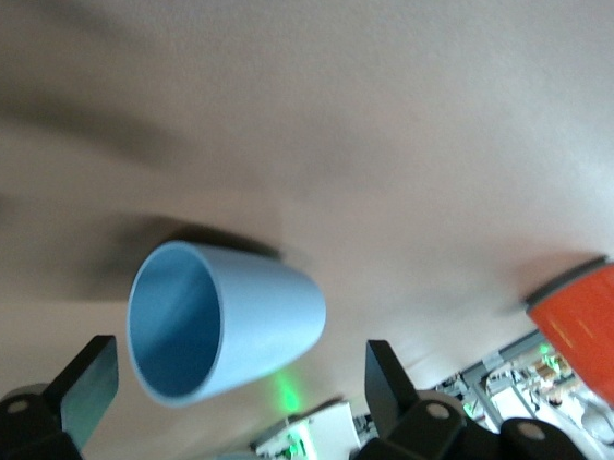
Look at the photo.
Counting only the direction the gripper points, the cup is ahead of the jaw tips by 3.5 centimetres.
